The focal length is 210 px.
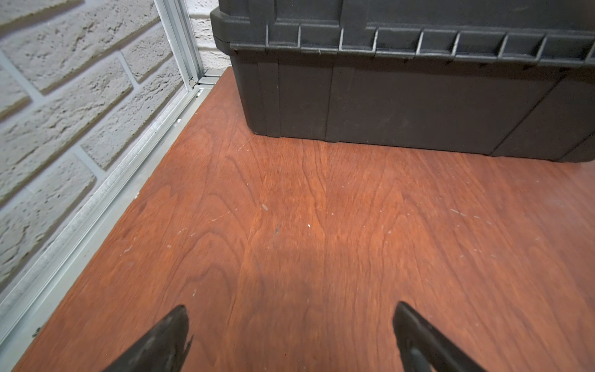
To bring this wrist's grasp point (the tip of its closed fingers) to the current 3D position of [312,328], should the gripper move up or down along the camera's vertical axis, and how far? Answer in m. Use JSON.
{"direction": "down", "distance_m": 0.040}

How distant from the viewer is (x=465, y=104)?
0.209 meters

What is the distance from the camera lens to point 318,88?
213 mm

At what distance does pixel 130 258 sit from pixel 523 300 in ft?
1.059

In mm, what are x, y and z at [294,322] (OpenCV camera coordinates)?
(1, 88, 151)

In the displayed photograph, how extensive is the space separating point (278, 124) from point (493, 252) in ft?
0.793

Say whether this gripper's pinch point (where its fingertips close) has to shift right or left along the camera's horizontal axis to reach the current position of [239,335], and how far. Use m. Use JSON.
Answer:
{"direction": "left", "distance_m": 0.037}

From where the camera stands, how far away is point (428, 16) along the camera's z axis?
0.528 ft

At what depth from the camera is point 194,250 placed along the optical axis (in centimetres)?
18.7

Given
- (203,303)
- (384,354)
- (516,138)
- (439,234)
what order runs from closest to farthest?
(384,354) → (203,303) → (439,234) → (516,138)

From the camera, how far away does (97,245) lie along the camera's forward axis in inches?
8.46

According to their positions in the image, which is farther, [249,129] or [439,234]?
[249,129]

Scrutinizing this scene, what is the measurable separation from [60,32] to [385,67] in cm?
32.4

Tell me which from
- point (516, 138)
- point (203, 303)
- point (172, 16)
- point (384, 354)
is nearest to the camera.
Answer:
point (384, 354)

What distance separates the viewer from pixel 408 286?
0.164m

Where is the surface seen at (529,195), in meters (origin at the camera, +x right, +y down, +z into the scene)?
(0.244, 0.003, 0.215)

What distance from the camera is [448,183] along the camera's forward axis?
0.225m

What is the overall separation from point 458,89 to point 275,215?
0.681 feet

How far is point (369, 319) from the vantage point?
15.1cm

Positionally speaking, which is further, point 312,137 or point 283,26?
point 312,137

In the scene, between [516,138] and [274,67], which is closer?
[274,67]

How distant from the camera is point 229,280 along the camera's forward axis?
0.557 feet

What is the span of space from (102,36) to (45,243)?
23.2cm

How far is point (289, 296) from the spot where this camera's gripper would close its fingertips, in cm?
7.1

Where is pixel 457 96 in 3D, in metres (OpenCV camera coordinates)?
(0.161, -0.087, 0.203)

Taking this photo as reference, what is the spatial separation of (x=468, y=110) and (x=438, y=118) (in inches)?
1.01

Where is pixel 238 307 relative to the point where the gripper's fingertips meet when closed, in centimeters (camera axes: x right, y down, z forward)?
(-4.1, 3.1, 6.2)
